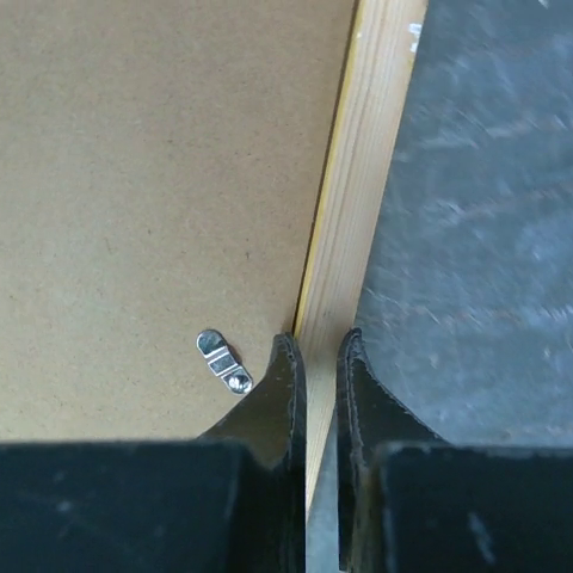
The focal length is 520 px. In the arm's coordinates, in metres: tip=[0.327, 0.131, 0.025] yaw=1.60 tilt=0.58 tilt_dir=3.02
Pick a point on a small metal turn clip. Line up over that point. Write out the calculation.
Small metal turn clip: pixel (229, 370)
Where the gripper would land: (321, 328)
Offset right in the image ≈ -0.029 m
Offset up in the image ≈ -0.011 m
Image right, in the arm's axes = (cos(yaw), sin(yaw)) = (cos(1.60), sin(1.60)) = (-0.029, 1.000)
Image up, in the arm's axes = (-sin(yaw), cos(yaw)) = (-1.000, -0.029)
Move = offset right × image right + offset up × image up = -0.029 × (-0.029, 1.000) + (-0.011) × (-1.000, -0.029) = (0.012, -0.029) m
Goal = tip + move = (0.327, 0.131) + (0.012, -0.029) = (0.339, 0.102) m
Length of the move = √(0.012² + (-0.029)²) = 0.031 m
Lined up to begin with (within 0.02 m)? 0.031 ≥ 0.02, so no
